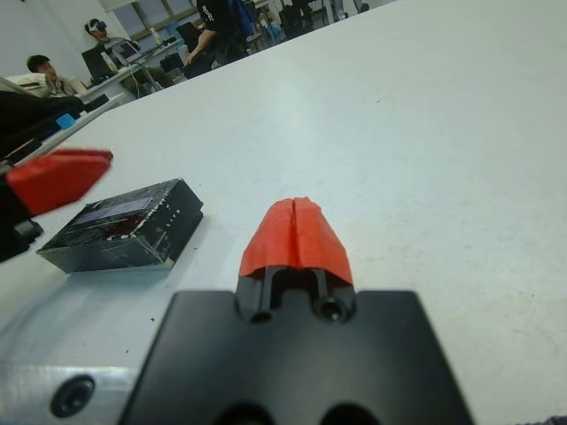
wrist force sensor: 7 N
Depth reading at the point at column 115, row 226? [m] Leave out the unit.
0.162
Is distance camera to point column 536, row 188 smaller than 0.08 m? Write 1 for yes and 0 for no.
0
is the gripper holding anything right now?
no, its fingers are closed with nothing visible between them.
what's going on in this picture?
a gripper with red-covered fingertips is over a white table with a dark, worn rectangular block on it, and a few people are in the room behind.
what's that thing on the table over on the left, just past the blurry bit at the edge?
a dark, scuffed rectangular block
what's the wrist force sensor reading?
7 N
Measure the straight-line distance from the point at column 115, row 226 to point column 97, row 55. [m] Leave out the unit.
2.885
